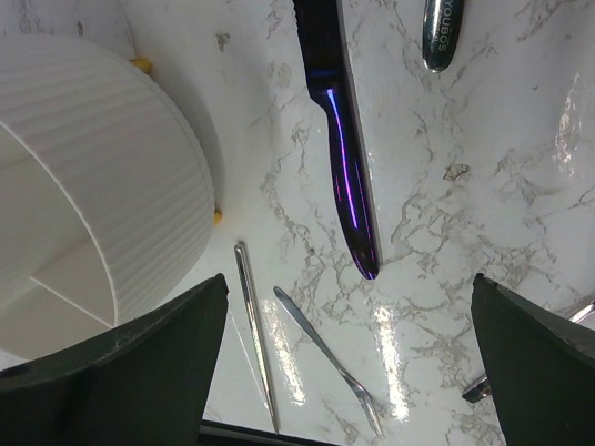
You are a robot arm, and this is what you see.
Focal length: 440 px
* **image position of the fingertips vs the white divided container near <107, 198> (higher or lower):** Lower
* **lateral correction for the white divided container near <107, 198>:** Left
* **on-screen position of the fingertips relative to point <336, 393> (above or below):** Above
